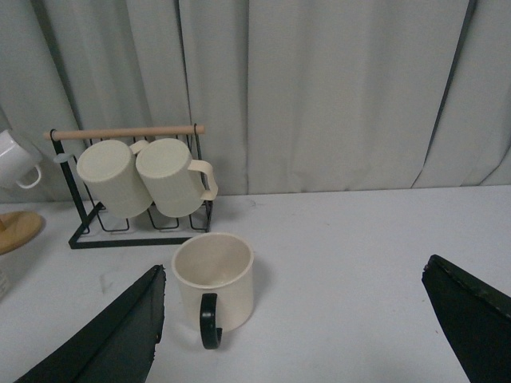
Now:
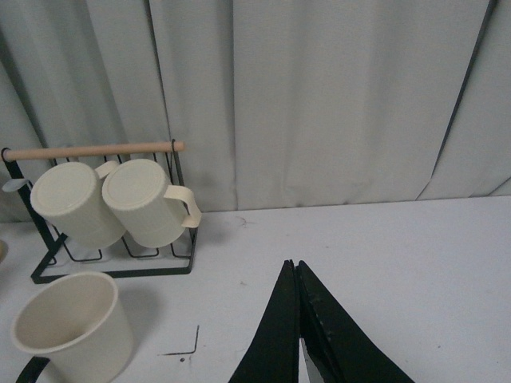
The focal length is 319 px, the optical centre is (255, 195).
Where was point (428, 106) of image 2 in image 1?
[418, 99]
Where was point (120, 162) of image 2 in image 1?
[149, 142]
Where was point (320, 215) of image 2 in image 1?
[323, 200]
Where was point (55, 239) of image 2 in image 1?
[88, 213]
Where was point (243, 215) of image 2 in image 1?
[253, 198]
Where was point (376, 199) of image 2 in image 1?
[374, 186]
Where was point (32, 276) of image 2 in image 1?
[69, 242]
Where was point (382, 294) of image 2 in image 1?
[375, 261]
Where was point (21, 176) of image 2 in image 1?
[65, 154]
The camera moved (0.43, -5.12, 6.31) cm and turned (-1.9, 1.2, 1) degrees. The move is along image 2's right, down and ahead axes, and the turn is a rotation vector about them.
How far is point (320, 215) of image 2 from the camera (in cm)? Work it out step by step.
Match in image 1: (323, 200)
Lens distortion: small
Corrected for the turn = (323, 200) rotated by (1.9, -1.2, -1) degrees = (316, 188)
Disparity in y = 188 - 215 = -27 px
Pixels from centre = 188 - 195 = -7 px
Depth = (focal length * move down - pixels from centre * move ahead) / disparity = (319 * (-5.12) - (-7) * 6.31) / (-27) = (-1633.28 - (-44.17)) / (-27) = -1589.11 / (-27) = 58.9 cm
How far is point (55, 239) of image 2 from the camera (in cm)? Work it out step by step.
Match in image 1: (88, 213)
Lens distortion: small
Corrected for the turn = (88, 213) rotated by (1.9, -1.2, -1) degrees = (80, 206)
Disparity in y = 206 - 239 = -33 px
Pixels from centre = 206 - 195 = 11 px
Depth = (focal length * move down - pixels from centre * move ahead) / disparity = (319 * (-5.12) - 11 * 6.31) / (-33) = (-1633.28 - 69.41) / (-33) = -1702.69 / (-33) = 51.6 cm
